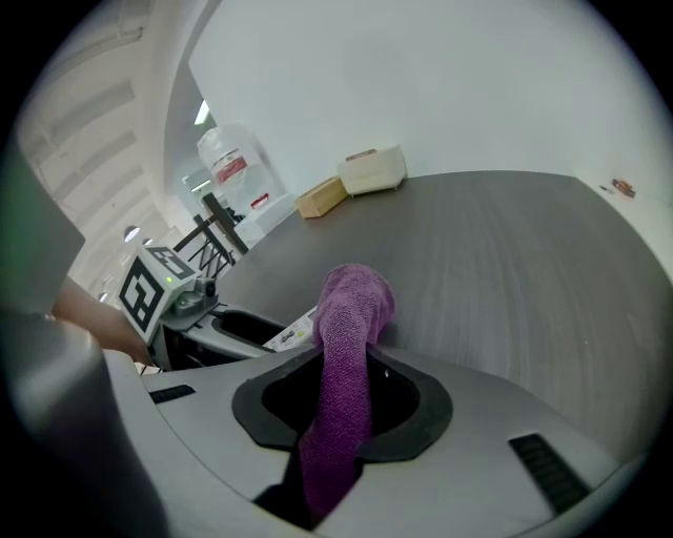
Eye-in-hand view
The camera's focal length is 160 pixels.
Operator: Along the viewing direction, how far away is the point at (486, 238)?
Robot: Maybe 20.1 centimetres.
Operator: Give me the range from the camera to the point at (362, 128).
Robot: Depth: 48.5 centimetres.
Operator: Estimate how far from the lens the point at (434, 289) is.
Robot: Depth: 18.2 centimetres.
Operator: distance camera the point at (401, 356)
Robot: It's roughly 8.3 centimetres from the lens.
Operator: Measure the point at (472, 306) to the point at (194, 243), straight line.
Robot: Approximately 346.2 centimetres.
